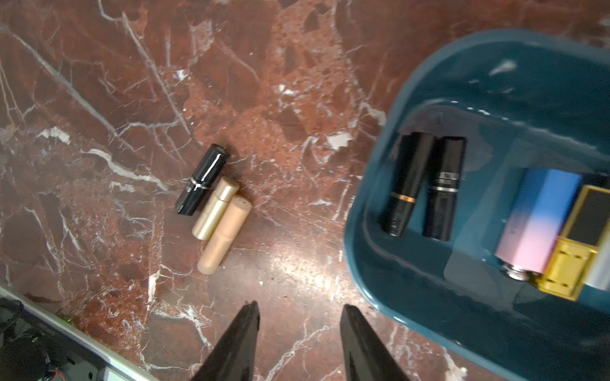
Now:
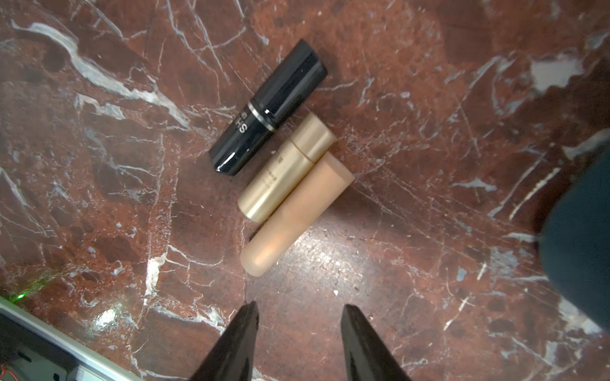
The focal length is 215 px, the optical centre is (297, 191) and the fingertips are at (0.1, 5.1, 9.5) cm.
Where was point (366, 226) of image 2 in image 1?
[269, 235]
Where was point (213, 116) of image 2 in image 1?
[180, 184]
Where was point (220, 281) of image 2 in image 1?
[192, 285]
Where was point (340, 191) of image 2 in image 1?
[244, 217]
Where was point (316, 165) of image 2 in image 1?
[229, 204]
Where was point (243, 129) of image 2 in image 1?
[189, 190]
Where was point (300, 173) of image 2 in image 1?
[221, 210]
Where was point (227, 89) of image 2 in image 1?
[185, 169]
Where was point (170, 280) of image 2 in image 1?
[162, 289]
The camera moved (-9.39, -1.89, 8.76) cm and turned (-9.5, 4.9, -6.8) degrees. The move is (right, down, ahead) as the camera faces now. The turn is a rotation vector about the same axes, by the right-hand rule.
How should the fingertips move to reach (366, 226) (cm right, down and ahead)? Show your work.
In image 1: (269, 235)
Lens distortion: small
Corrected for the turn = (269, 235) rotated by (9.5, -4.9, 6.8) degrees = (248, 195)
Disparity in x = 248 - 366 = -118 px
Pixels from centre = 248 - 297 = -49 px
Depth = (focal length * move right - pixels from centre * move ahead) / disparity = (215 * (-9.39) - (-49) * 8.76) / (-118) = (-2018.85 - (-429.24)) / (-118) = -1589.61 / (-118) = 13.5 cm
Right of the camera = (x - centre x) * depth / focal length = (366 - 297) * 13.5 / 215 = 4.3 cm
Down from the camera = (y - centre y) * depth / focal length = (226 - 191) * 13.5 / 215 = 2.2 cm
Offset = (right, down, depth) - fingertips = (4.3, 2.2, 13.5) - (0.1, 5.1, 9.5) = (4.2, -2.9, 4.0) cm
Between the fingers? no
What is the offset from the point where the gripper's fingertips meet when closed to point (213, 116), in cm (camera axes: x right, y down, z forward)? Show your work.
In image 1: (180, 184)
Lens distortion: small
Corrected for the turn = (180, 184) rotated by (9.5, -4.9, 6.8) degrees = (156, 130)
Disparity in x = 156 - 213 = -57 px
Pixels from centre = 156 - 297 = -141 px
Depth = (focal length * move right - pixels from centre * move ahead) / disparity = (215 * (-9.39) - (-141) * 8.76) / (-57) = (-2018.85 - (-1235.16)) / (-57) = -783.69 / (-57) = 13.7 cm
Right of the camera ≈ -5.4 cm
Down from the camera ≈ -4.4 cm
Offset = (right, down, depth) - fingertips = (-5.4, -4.4, 13.7) - (0.1, 5.1, 9.5) = (-5.5, -9.5, 4.2) cm
Between the fingers? no
